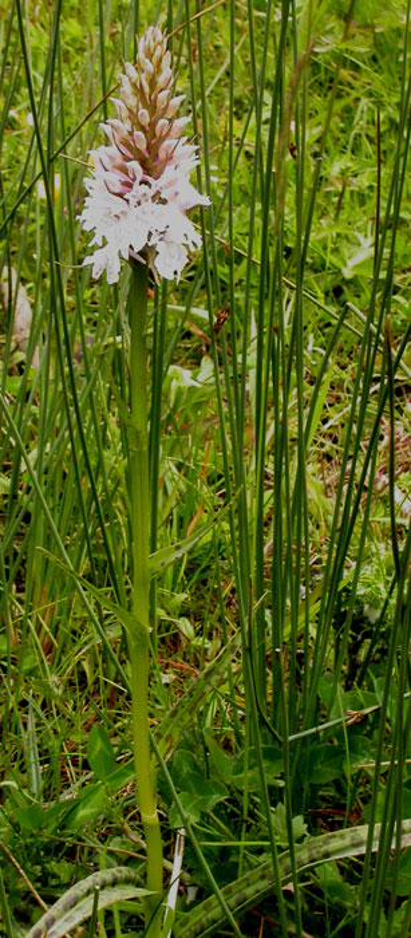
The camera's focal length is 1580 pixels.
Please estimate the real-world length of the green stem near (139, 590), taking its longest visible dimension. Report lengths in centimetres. approx. 19.5 cm
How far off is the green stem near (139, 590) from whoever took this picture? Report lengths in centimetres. approx. 46.0 cm
